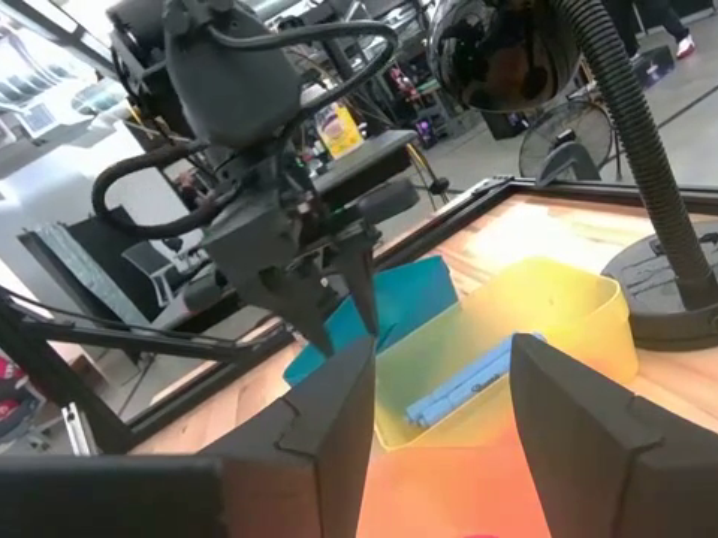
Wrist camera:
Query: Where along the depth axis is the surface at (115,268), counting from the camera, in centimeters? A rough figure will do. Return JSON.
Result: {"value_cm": 553}
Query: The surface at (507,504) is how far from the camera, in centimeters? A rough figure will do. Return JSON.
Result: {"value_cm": 26}
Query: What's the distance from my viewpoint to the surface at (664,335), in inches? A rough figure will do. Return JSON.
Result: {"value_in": 12}
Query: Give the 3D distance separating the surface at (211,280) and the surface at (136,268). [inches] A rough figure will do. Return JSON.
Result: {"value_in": 227}
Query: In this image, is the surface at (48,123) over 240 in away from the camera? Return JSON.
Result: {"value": false}
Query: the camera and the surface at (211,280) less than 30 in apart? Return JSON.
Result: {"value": true}
